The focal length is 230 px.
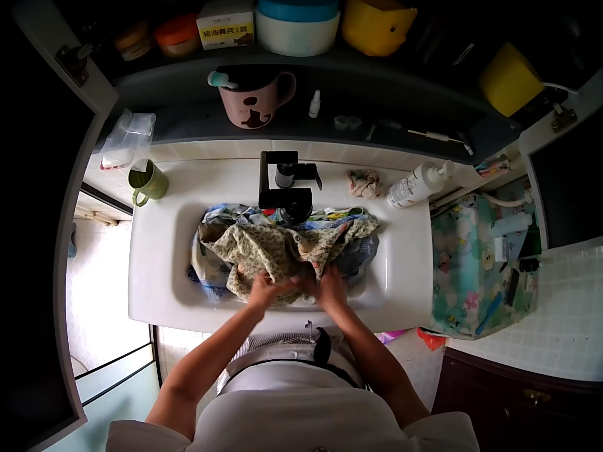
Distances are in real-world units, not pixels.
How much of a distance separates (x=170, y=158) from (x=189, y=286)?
35.6 centimetres

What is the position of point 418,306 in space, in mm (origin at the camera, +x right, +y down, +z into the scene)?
(357, 245, 608)

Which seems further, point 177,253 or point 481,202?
point 481,202

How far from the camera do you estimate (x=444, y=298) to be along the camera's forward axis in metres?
0.81

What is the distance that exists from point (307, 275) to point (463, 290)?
63.4 cm

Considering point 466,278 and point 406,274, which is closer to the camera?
point 406,274

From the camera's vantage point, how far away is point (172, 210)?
0.57m

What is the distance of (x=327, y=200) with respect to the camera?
63.0 centimetres

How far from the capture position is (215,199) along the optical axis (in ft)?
2.05

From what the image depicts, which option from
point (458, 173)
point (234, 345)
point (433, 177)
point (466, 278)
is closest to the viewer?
point (234, 345)

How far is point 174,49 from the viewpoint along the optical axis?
0.579 ft

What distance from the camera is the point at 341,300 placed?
50.6 cm

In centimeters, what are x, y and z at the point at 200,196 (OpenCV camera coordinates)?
(-28.2, -8.3, 60.4)

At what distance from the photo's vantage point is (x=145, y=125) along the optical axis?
0.31 metres

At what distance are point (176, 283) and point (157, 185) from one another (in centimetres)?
26.9

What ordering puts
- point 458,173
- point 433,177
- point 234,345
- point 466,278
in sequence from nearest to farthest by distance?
point 234,345 < point 433,177 < point 458,173 < point 466,278

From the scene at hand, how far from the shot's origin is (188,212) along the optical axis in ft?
1.91

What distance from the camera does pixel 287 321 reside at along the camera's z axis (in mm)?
535

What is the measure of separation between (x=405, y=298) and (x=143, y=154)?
2.748 feet

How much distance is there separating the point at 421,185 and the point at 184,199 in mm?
611

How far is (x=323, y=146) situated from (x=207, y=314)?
519 millimetres

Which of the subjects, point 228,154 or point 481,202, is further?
point 481,202

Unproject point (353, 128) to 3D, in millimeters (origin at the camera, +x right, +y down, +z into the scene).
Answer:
(92, -168, 367)
